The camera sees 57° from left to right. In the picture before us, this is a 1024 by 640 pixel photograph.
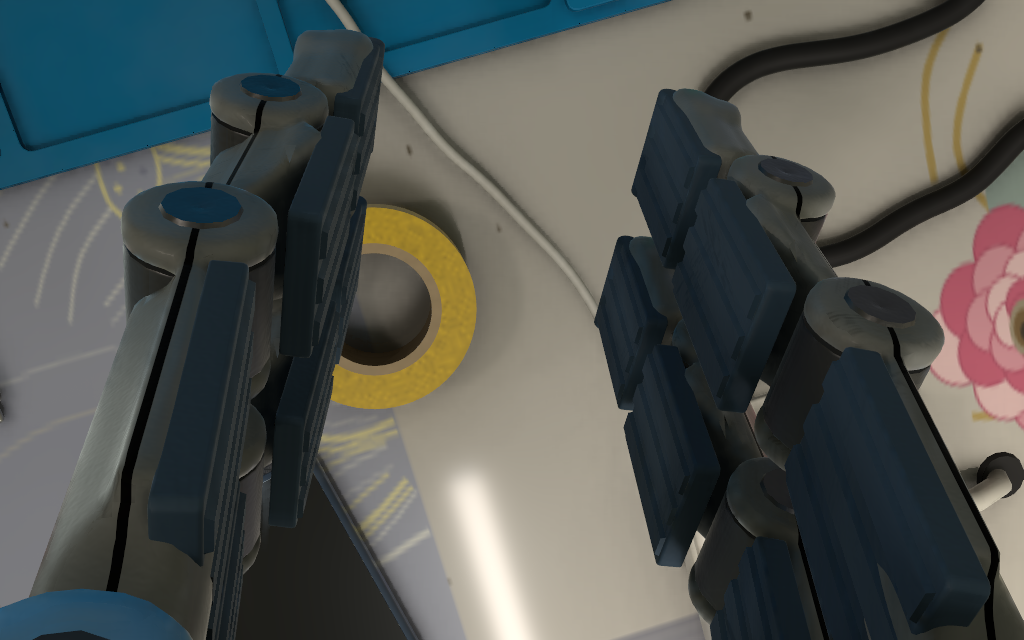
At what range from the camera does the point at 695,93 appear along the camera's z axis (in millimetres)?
151

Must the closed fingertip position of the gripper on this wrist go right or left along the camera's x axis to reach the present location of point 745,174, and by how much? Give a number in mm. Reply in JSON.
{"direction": "right", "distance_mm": 33}

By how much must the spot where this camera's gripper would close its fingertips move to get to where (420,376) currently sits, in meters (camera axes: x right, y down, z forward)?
(-0.027, 0.029, 0.142)

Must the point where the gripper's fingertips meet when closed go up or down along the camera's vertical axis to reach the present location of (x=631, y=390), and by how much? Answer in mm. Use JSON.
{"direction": "down", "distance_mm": 23}

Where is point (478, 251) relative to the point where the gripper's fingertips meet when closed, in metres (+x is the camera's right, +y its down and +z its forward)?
(-0.009, -0.011, 0.156)

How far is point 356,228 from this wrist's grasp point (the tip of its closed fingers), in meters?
0.026

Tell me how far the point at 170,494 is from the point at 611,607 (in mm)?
289

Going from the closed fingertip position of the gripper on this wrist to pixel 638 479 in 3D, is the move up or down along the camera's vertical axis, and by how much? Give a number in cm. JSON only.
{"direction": "down", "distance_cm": 3.5}

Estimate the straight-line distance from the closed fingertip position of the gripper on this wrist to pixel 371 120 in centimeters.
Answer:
2.8

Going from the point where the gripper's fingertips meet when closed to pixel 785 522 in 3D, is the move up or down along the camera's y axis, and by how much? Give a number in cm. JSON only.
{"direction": "down", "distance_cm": 3.6}

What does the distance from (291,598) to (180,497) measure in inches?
10.38

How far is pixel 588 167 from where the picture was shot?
303mm

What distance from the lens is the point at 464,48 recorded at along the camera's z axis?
0.287 m

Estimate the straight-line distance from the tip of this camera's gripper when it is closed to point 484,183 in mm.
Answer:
150

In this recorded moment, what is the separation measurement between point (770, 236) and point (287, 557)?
23.4cm

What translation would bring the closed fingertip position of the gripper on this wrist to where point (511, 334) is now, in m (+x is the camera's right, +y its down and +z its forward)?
(0.001, 0.016, 0.162)

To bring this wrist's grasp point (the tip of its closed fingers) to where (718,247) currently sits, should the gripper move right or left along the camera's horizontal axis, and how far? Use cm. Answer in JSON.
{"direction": "right", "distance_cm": 2.8}

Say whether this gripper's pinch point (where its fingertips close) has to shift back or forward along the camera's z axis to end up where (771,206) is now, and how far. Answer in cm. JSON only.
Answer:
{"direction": "back", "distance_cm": 2.7}

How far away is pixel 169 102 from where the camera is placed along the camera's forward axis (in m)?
0.283

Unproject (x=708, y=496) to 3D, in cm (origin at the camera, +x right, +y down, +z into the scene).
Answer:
(2.6, 2.3, 12.3)
